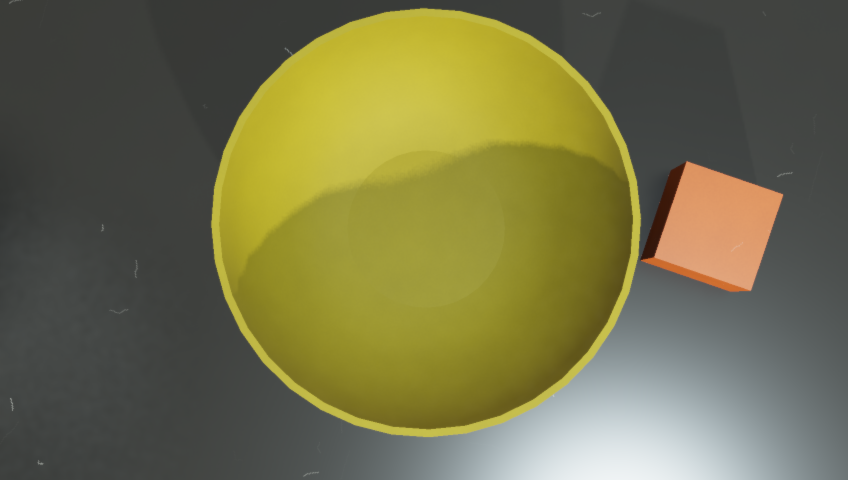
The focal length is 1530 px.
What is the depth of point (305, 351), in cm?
62.6
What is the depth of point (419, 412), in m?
0.615
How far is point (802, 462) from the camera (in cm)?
65.7
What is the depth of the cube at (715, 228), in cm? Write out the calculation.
Physical size: about 4.9 cm
Edges: (657, 209), (765, 245)
Size in the image = sqrt((765 - 657)^2 + (245 - 209)^2) = 114 px
Depth = focal length * physical size / size in the image = 1530 * 4.9 / 114 = 65.8 cm
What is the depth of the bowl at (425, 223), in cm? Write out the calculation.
Physical size: about 16.8 cm
Edges: (374, 429), (477, 15)
Size in the image = sqrt((477 - 374)^2 + (429 - 15)^2) = 427 px
Depth = focal length * physical size / size in the image = 1530 * 16.8 / 427 = 60.2 cm
